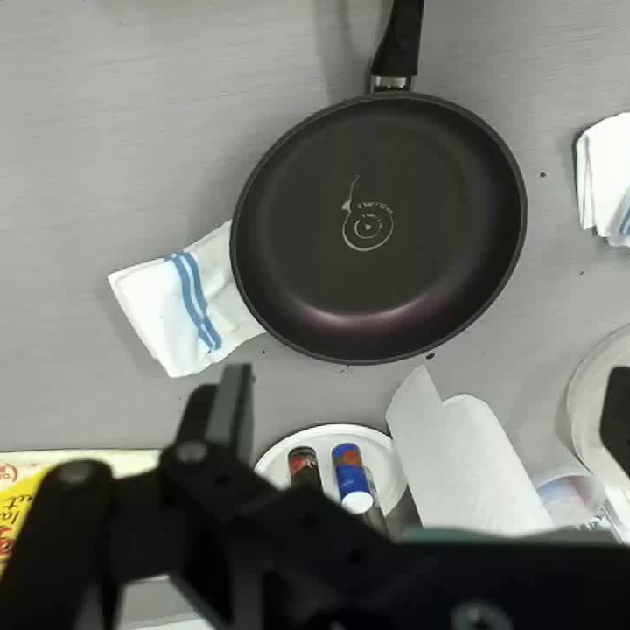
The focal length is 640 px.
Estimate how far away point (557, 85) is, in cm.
66.1
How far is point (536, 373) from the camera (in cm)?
86.4
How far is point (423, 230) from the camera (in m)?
0.723
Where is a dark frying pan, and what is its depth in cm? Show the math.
Pixel: (379, 262)
Endpoints: (282, 343), (475, 113)
Size in pixels = √((475 - 282)² + (343 - 113)²) = 300 px
Actual size ≈ 31.6 cm
Distance from the camera = focal length · actual size / size in pixels = 640 · 31.6 / 300 = 67.4 cm
